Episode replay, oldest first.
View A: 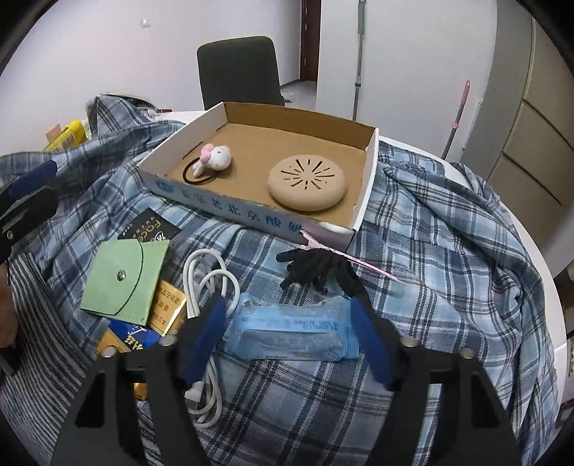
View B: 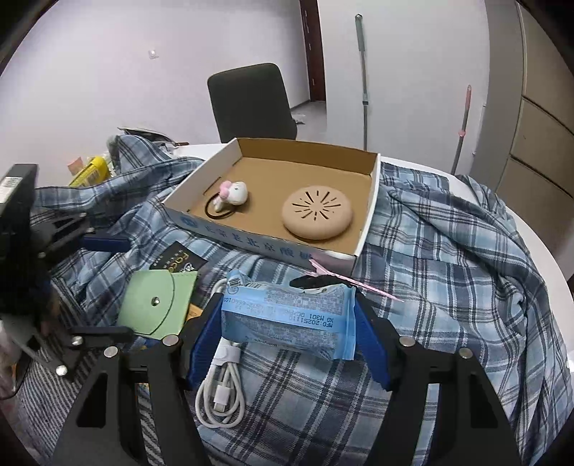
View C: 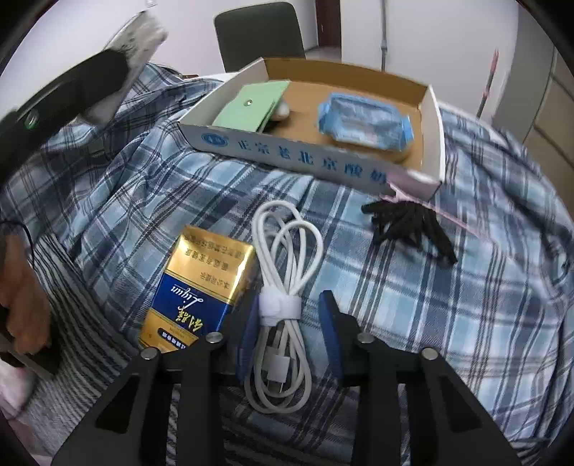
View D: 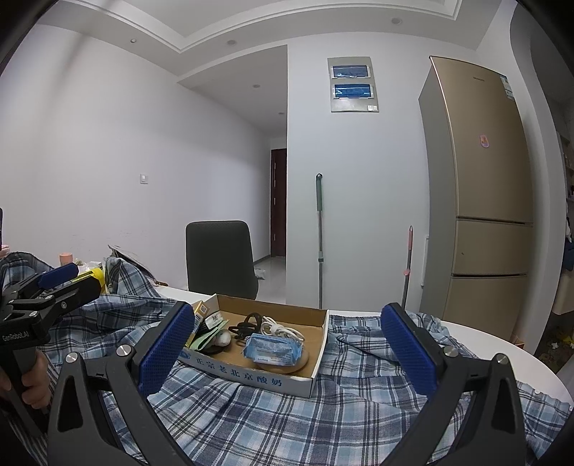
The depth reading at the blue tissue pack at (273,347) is 273mm.
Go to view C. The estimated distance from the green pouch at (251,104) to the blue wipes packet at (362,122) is 118mm.
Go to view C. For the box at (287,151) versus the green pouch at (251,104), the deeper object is the green pouch.
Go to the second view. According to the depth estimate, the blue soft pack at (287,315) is 102mm from the camera.
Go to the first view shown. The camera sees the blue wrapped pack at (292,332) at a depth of 120mm.
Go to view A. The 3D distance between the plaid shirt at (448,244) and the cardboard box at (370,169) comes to 119mm.
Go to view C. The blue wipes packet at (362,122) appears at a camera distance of 148mm.
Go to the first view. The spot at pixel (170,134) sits 266mm from the camera.
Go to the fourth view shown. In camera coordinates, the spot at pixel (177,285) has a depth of 2142mm.
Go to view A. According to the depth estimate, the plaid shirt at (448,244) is 190mm from the camera.
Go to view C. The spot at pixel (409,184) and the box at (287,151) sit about 94mm from each other.
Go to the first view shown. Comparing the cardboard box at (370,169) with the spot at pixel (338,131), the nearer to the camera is the cardboard box at (370,169).
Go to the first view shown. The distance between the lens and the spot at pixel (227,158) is 232mm.
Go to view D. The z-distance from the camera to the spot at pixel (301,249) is 1494mm.
